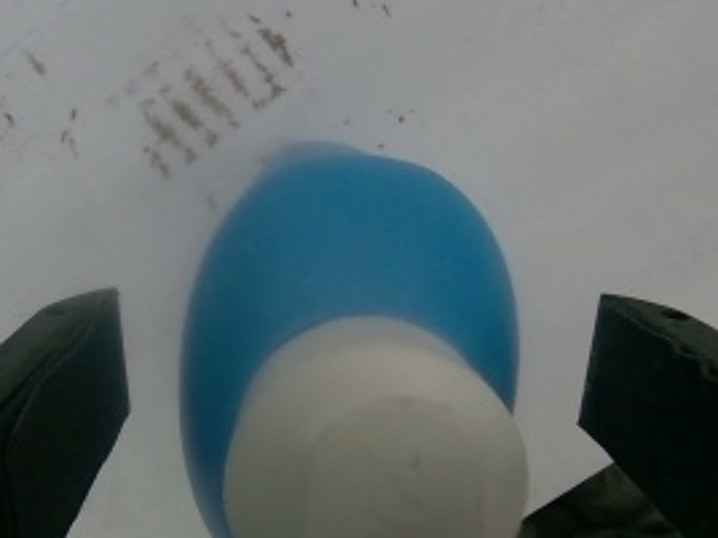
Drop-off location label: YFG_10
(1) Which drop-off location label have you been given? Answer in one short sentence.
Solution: The drop-off location label is YFG_10.
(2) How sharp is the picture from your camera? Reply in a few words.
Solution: Soft and somewhat blurry.
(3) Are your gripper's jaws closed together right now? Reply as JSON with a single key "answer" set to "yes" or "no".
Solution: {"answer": "no"}
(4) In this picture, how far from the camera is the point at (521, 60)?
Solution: 0.241 meters
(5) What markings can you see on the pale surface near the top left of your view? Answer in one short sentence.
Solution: There are rows of short, broken brown marks on it.
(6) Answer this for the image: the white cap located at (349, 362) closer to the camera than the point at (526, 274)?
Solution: yes
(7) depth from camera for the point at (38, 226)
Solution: 0.228 meters
